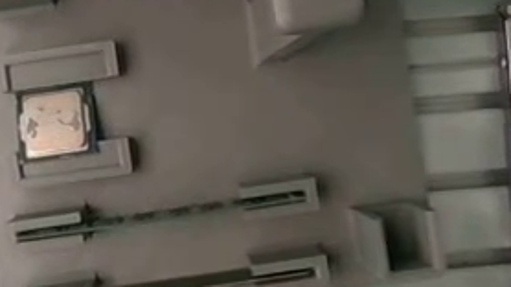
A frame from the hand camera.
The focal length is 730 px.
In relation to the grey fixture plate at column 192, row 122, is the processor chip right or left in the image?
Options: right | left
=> left
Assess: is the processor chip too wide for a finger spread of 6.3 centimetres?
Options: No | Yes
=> No
